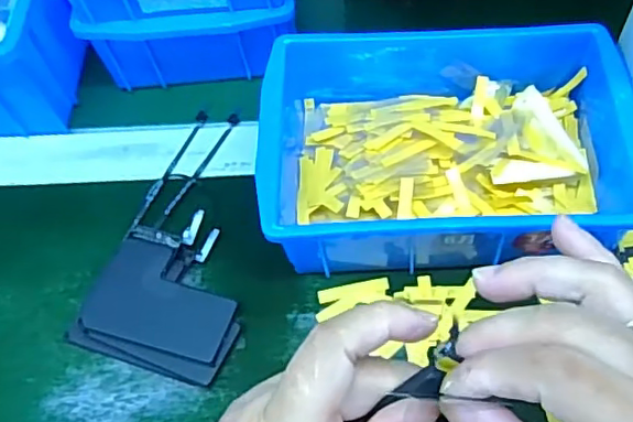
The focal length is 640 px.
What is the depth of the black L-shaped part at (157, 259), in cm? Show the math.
Edge pixels: (235, 116), (108, 357)
True span ~ 15.9 cm
Apparent span = sqrt((235 - 108)**2 + (357 - 116)**2) = 272 px
Depth = focal length * true span / apparent span = 640 * 15.9 / 272 = 37.4 cm
